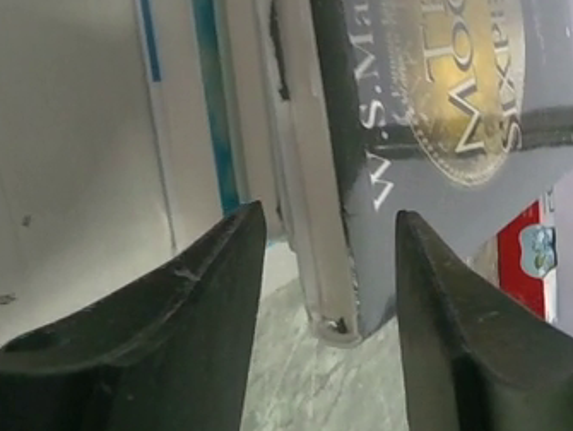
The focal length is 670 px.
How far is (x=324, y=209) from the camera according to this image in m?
0.164

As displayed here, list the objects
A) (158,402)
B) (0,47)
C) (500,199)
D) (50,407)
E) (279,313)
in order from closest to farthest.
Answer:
1. (50,407)
2. (158,402)
3. (0,47)
4. (500,199)
5. (279,313)

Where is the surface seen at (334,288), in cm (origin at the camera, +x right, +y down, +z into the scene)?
(1.2, 1.8, 16.8)

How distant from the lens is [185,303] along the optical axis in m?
0.093

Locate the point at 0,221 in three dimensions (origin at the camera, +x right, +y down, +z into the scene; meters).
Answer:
(-0.074, 0.001, 0.184)

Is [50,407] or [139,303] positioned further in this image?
[139,303]

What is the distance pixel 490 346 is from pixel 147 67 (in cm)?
16.8

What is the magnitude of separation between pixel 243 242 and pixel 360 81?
0.064 meters

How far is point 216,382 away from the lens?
104 millimetres

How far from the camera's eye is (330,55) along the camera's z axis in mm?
160

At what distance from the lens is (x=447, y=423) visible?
0.221ft

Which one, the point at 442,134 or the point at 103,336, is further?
the point at 442,134

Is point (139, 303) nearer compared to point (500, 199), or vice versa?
point (139, 303)

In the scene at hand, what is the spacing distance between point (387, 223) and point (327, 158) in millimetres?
28

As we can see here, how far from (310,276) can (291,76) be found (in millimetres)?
50

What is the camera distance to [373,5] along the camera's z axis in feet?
0.568

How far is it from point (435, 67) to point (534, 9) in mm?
104

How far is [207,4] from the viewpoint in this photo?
200 mm

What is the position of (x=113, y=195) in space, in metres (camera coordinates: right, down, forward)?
(-0.052, -0.006, 0.211)

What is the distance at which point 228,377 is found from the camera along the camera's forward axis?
0.371ft

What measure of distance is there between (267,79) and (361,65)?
0.96 inches

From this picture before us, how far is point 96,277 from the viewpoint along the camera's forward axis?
20.7cm

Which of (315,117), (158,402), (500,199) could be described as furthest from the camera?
(500,199)
